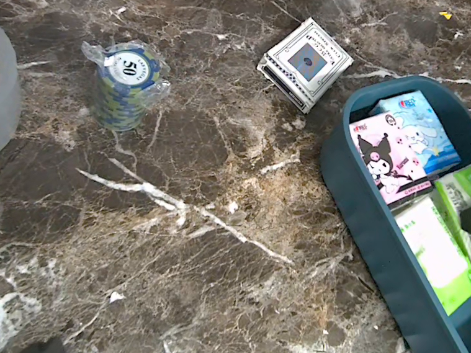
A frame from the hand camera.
The blue pack at column 420, row 123 lies at a distance from the pink pack at column 383, row 144 of about 2 in.
Looking through the camera, the blue pack at column 420, row 123 is about 15 in away.
The photo places the pink pack at column 383, row 144 at a depth of 14 in.
Based on the photo, the length of the pink pack at column 383, row 144 is estimated at 3 in.
